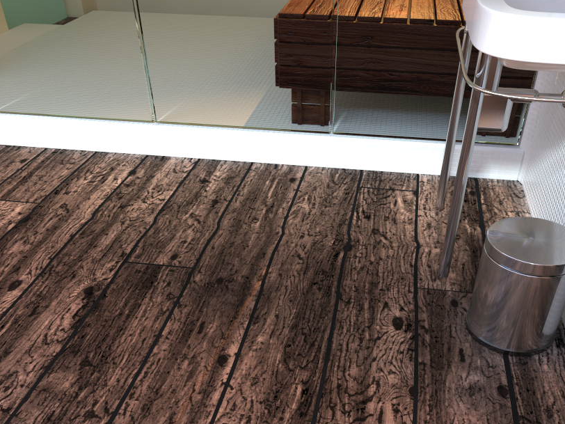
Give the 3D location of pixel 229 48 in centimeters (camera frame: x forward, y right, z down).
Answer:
(222, -18, -58)

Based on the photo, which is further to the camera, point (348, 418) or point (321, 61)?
point (321, 61)

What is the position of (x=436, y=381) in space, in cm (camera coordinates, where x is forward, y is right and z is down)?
(139, 36, 39)

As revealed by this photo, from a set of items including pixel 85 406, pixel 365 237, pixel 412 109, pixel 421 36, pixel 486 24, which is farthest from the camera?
pixel 412 109

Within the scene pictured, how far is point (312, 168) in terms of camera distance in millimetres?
2369

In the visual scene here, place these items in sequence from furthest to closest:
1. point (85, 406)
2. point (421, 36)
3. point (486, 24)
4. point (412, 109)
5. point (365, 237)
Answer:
point (412, 109)
point (421, 36)
point (365, 237)
point (85, 406)
point (486, 24)

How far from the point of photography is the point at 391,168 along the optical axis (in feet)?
7.64

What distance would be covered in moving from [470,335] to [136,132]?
60.0 inches

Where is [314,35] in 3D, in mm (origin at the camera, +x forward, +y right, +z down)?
(2143, 110, -602)

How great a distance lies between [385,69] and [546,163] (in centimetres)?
63

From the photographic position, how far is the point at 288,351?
1.49 m

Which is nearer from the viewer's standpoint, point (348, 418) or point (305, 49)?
point (348, 418)

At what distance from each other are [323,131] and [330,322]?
953 millimetres

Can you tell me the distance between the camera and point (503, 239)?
54.3 inches

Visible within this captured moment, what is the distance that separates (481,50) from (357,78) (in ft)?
3.11

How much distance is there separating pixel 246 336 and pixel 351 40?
3.68ft

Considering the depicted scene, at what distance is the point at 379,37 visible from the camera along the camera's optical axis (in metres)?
2.10

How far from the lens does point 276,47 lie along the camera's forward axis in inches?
86.2

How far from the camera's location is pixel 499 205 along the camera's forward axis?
2100 millimetres

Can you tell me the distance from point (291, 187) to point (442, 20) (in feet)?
2.48

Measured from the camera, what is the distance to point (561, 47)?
3.84ft

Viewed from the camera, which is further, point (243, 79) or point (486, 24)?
point (243, 79)

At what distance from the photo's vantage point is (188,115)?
2397 mm
